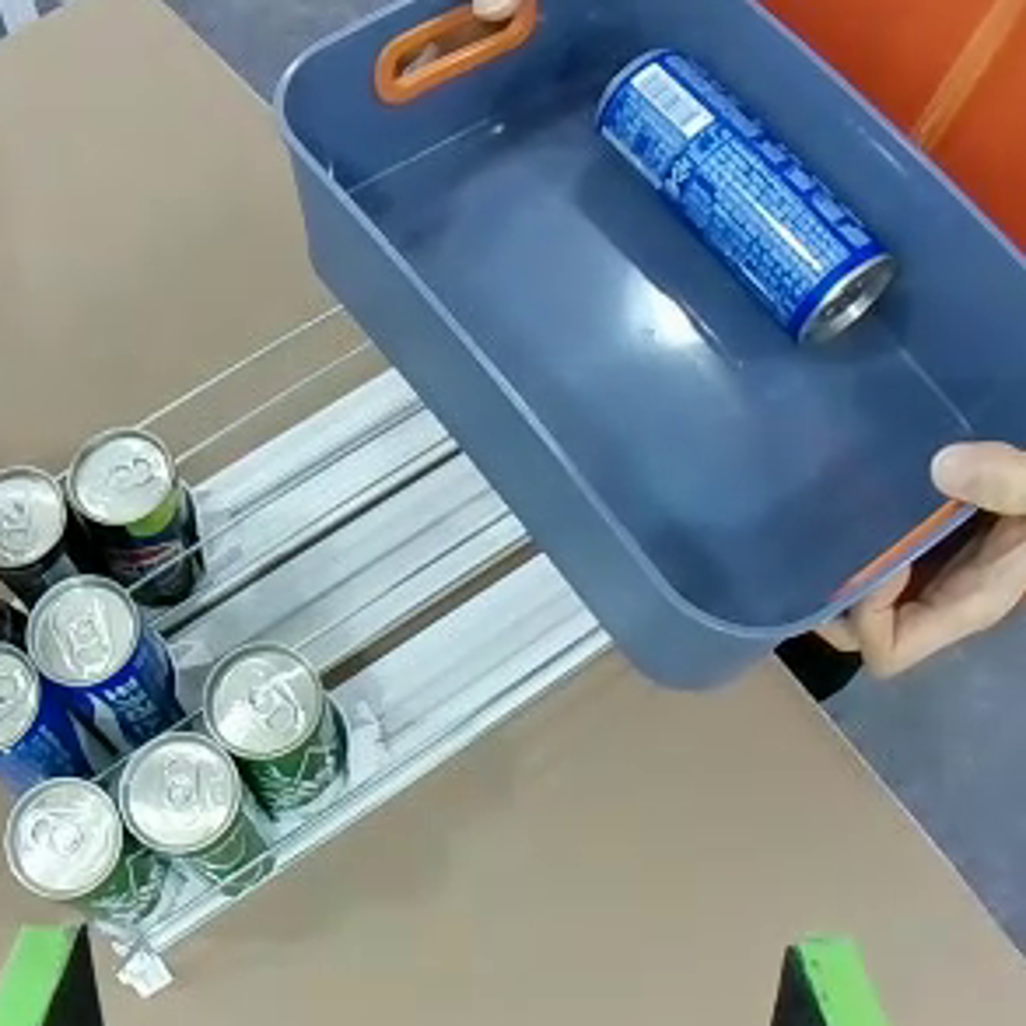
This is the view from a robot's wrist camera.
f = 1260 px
If the blue can located at column 92, row 642 were dragged vertically to the bottom of the photo, would the bottom-right quarter contain it?

no

A caption banner slides in from one edge of the photo. From which edge, bottom or top, must it come to cover the green can located at column 71, row 845 before the blue can located at column 92, row 642?

bottom

With x increasing rightward, is the step dx from the image centre to the blue bin located at column 723, row 477 positive?

yes

Poking the blue can located at column 92, row 642 so it moves away from the image's vertical centre line: left or right side?

right

